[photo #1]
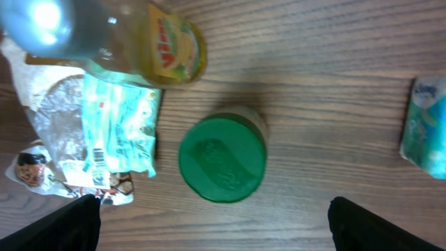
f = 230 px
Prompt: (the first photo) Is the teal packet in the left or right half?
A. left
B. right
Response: B

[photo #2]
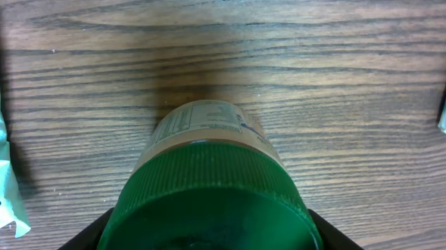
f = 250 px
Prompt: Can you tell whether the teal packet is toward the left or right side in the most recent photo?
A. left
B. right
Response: A

